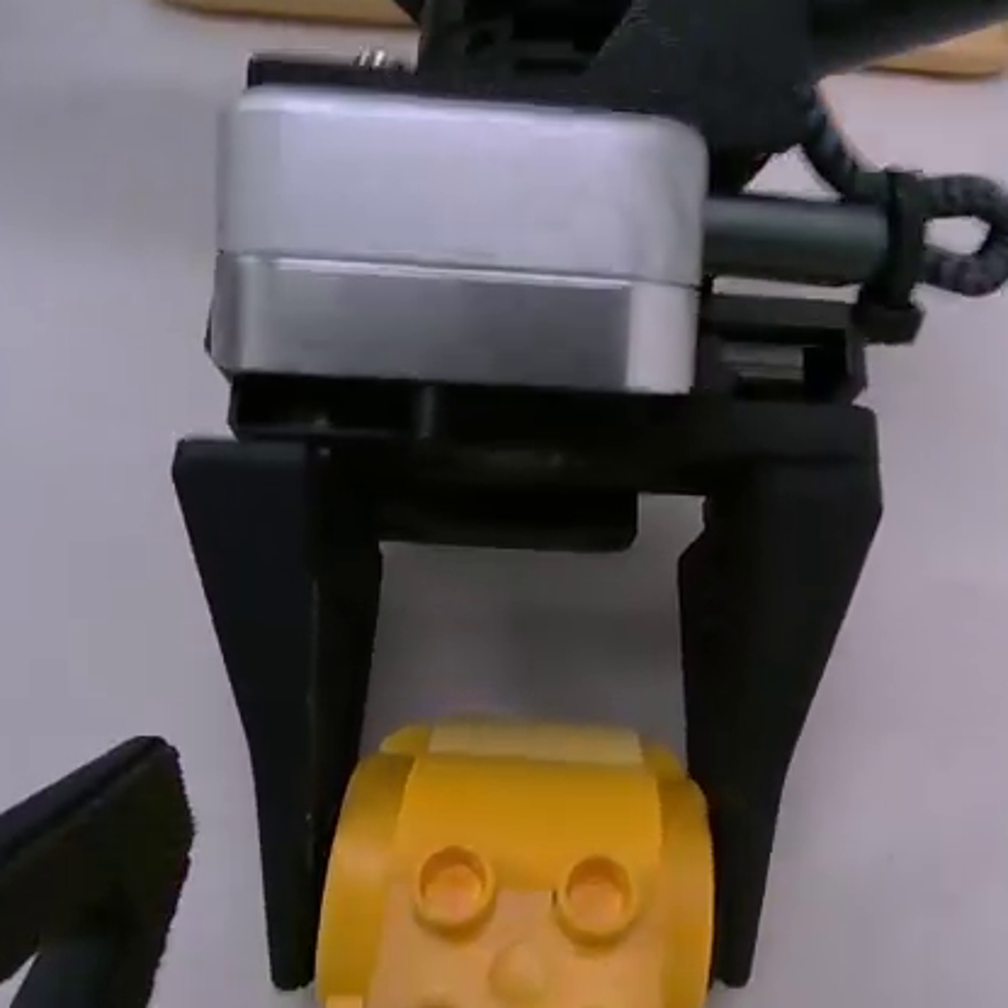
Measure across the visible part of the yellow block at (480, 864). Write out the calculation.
True span ≈ 5.0 cm
Endpoints: (331, 864), (710, 864)
Span in the image = 710 − 331 = 379 px
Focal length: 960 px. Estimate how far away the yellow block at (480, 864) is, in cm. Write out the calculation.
Depth = focal length × true span ÷ span in the image = 960 × 5.0 ÷ 379 = 12.7 cm
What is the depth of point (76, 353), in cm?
24.0
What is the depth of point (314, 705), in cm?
13.3
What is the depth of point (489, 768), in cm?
13.4
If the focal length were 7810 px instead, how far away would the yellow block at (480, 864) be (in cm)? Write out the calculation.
Depth = focal length × true span ÷ span in the image = 7810 × 5.0 ÷ 379 = 103.0 cm
